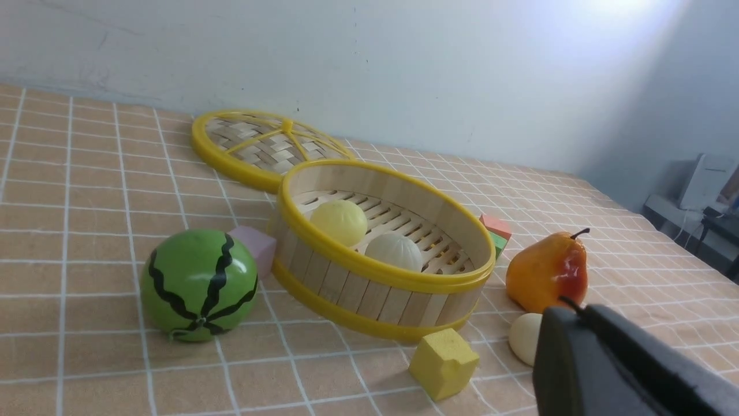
Q: i need the depth for point [599, 65]
(in meters) Leave out the unit.
A: 1.049
Q: From where this photo was taken, how far away is point [717, 56], in meters? Leave out the unit.
A: 1.180
Q: How far does point [438, 334] lie from the point of view of this shot, in meters? Leave out the unit.
A: 0.411
Q: Measure how far point [284, 117] and point [283, 36] are from each other. (in meters) Leave out the unit.
A: 0.122
Q: Compare the depth of point [38, 91] and point [284, 117]; which is closer to the camera?
A: point [38, 91]
